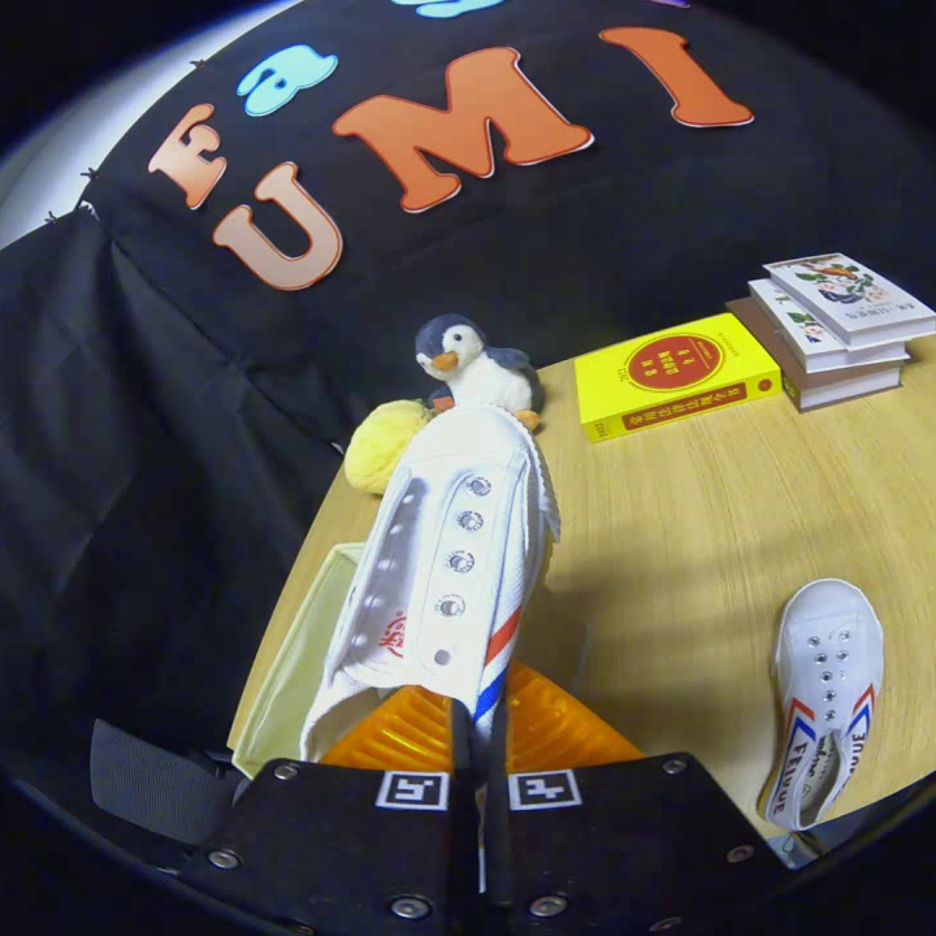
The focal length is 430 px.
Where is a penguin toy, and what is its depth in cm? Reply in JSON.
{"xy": [484, 372], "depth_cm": 59.9}
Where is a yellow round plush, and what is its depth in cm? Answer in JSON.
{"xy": [380, 440], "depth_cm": 64.4}
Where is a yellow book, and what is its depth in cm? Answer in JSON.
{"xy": [692, 368], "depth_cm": 49.0}
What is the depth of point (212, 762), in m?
0.596
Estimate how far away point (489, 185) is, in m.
0.560
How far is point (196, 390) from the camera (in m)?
0.965
